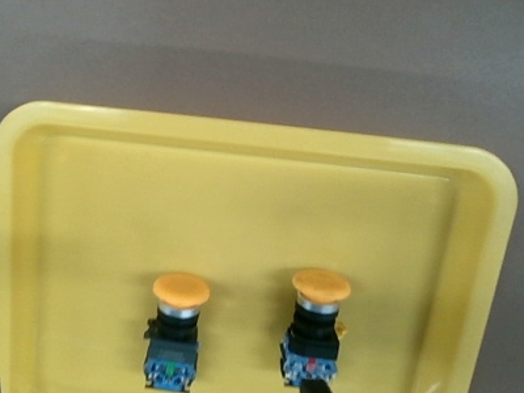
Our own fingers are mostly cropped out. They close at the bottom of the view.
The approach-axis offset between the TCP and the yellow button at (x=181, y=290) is 17.8 centimeters.
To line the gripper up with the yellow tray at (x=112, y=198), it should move 4.1 centimeters to the left and 4.3 centimeters up.
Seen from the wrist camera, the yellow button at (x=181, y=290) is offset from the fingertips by 0.7 centimeters to the right.
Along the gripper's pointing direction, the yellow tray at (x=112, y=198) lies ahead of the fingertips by 19.5 centimeters.
